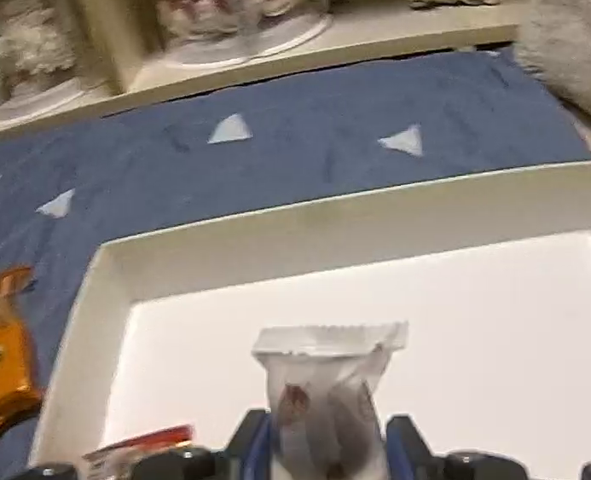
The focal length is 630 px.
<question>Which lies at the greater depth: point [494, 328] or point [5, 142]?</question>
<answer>point [5, 142]</answer>
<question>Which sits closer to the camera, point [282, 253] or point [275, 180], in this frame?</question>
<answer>point [282, 253]</answer>
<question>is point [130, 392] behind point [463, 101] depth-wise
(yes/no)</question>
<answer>no</answer>
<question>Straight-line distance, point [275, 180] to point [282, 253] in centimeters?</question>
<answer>10 cm</answer>
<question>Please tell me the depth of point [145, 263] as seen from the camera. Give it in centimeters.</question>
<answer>40 cm</answer>
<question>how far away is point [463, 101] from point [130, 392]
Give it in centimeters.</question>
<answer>35 cm</answer>
